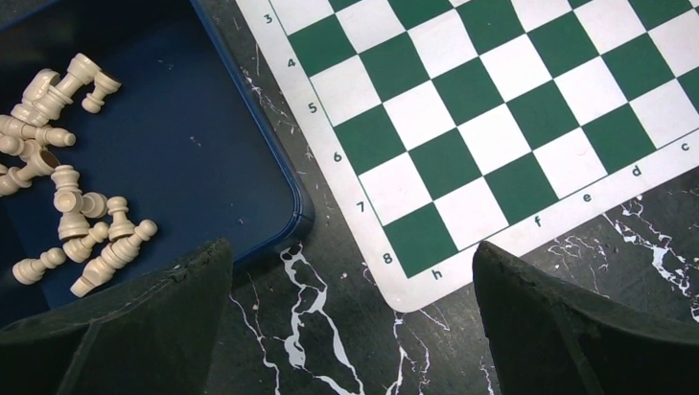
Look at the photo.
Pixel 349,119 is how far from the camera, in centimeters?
27.8 centimeters
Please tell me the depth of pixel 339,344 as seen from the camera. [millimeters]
263 millimeters
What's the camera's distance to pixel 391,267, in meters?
0.266 meters
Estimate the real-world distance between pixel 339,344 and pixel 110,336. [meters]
0.202 meters
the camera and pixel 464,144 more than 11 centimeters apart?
Yep
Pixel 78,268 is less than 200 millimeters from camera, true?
Nope
